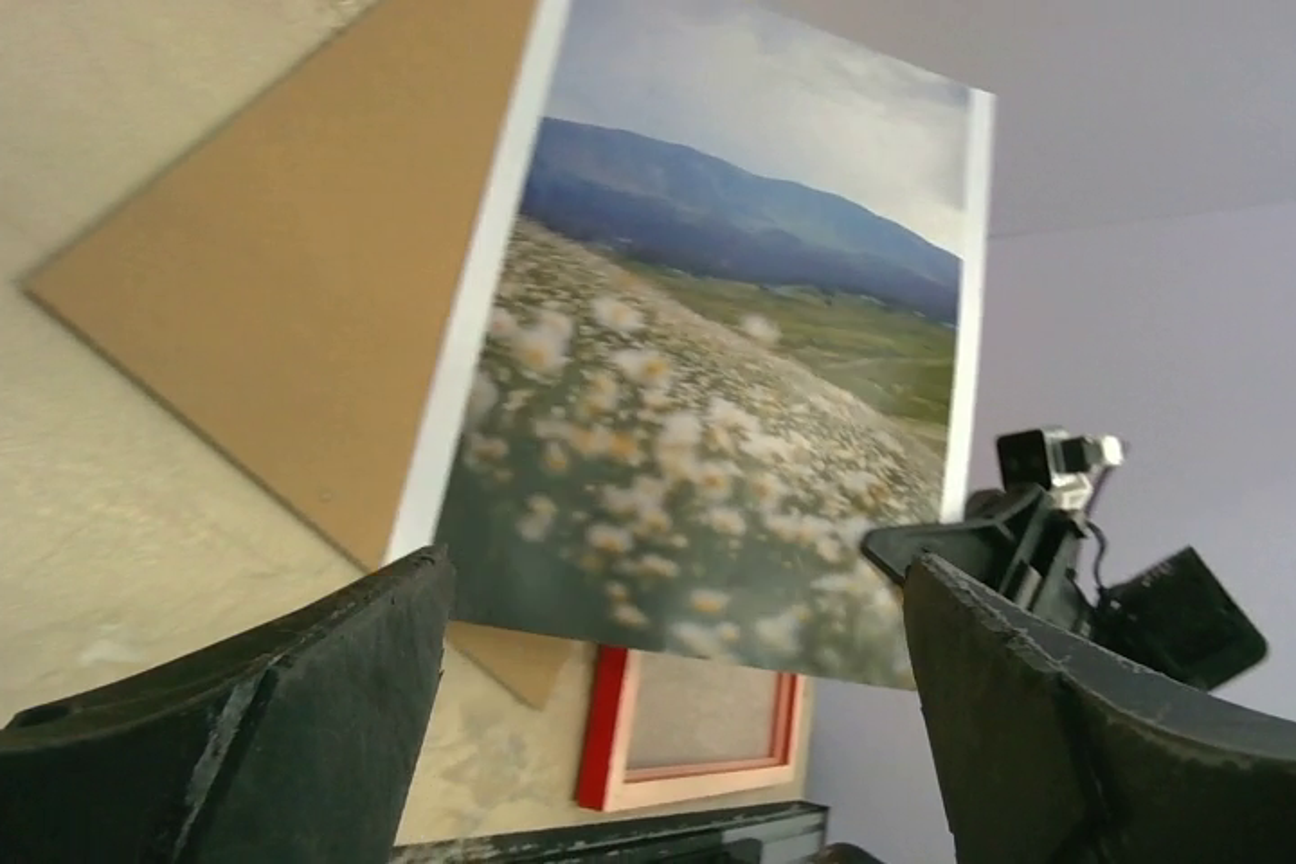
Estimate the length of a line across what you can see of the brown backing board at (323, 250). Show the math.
Actual span ≈ 13.6 cm
Edge pixels: (132, 197), (456, 287)
Span in pixels = √((456 − 132)² + (287 − 197)²) = 336 px
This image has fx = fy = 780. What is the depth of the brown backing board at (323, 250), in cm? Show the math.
Depth = focal length × actual span / span in pixels = 780 × 13.6 / 336 = 31.6 cm
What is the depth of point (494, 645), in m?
0.402
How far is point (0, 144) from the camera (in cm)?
22.3
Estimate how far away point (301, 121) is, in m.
0.306
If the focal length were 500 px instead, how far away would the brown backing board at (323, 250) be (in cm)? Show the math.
Depth = focal length × actual span / span in pixels = 500 × 13.6 / 336 = 20.2 cm
